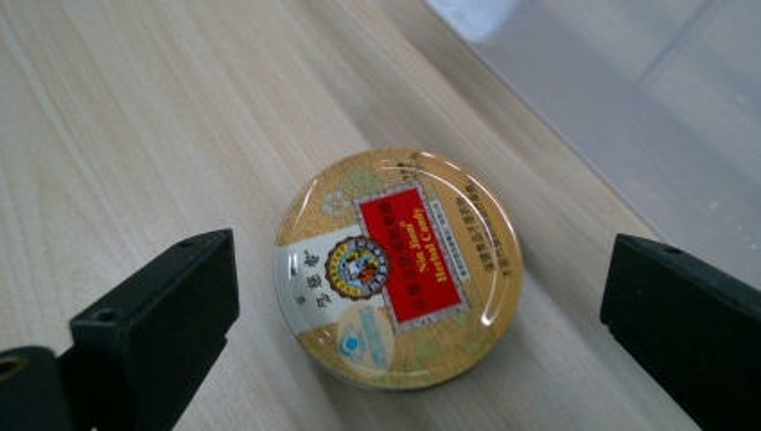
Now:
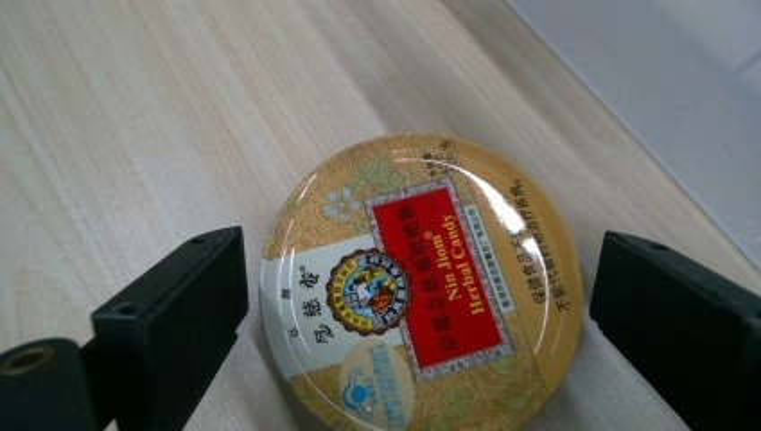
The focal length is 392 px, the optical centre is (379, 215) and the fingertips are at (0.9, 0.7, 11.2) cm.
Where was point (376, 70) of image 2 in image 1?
[361, 101]
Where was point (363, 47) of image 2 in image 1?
[350, 83]
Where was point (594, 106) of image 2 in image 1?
[539, 124]
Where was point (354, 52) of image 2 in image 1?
[343, 88]
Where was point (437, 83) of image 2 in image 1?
[410, 110]
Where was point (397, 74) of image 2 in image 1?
[378, 104]
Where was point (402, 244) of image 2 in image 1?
[383, 232]
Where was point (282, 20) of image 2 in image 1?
[284, 63]
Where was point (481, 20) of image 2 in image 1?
[446, 59]
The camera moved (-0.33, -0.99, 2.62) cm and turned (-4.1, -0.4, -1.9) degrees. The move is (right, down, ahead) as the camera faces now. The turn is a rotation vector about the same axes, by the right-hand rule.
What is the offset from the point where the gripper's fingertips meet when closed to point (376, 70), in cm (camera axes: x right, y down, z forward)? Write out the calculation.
In image 1: (361, 101)
Lens distortion: small
Without the rotation = (361, 101) rotated by (4.1, 0.4, 1.9) degrees = (368, 69)
Shift in x = 368 - 376 = -8 px, too small to triangulate
Estimated depth ≈ 12.9 cm
Right of the camera = (x - centre x) × depth / focal length = (376 - 379) × 12.9 / 392 = -0.1 cm
Down from the camera = (y - centre y) × depth / focal length = (70 - 215) × 12.9 / 392 = -4.8 cm
Offset = (right, down, depth) - fingertips = (-0.1, -4.8, 12.9) - (0.9, 0.7, 11.2) = (-1.0, -5.5, 1.7) cm
Is that point where the fingertips would close? no
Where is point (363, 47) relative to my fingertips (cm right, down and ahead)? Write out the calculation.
In image 1: (350, 83)
Lens distortion: small
Without the rotation = (350, 83) rotated by (4.1, 0.4, 1.9) degrees = (357, 50)
Shift in x = 357 - 363 = -6 px, too small to triangulate
Estimated depth ≈ 13.1 cm
Right of the camera = (x - centre x) × depth / focal length = (363 - 379) × 13.1 / 392 = -0.5 cm
Down from the camera = (y - centre y) × depth / focal length = (47 - 215) × 13.1 / 392 = -5.6 cm
Offset = (right, down, depth) - fingertips = (-0.5, -5.6, 13.1) - (0.9, 0.7, 11.2) = (-1.4, -6.3, 1.9) cm
Is that point where the fingertips would close? no
